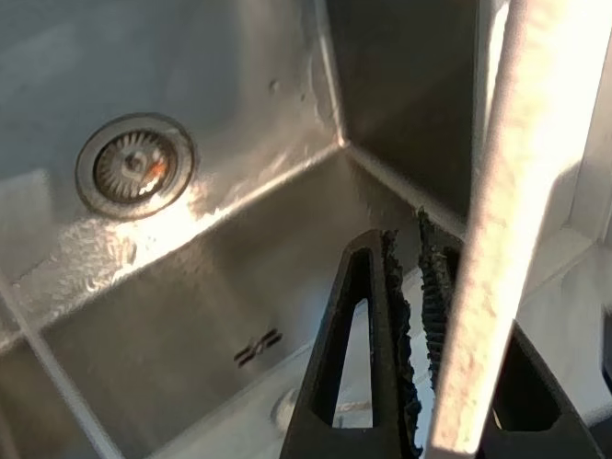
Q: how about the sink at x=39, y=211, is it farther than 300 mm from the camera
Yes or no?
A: Yes.
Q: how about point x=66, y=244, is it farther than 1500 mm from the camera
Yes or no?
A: No.
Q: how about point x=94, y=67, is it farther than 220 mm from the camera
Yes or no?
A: Yes.
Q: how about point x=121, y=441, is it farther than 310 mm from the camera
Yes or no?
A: Yes.
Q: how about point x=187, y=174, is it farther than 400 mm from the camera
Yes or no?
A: Yes.
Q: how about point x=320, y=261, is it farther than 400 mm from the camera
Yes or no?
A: Yes.
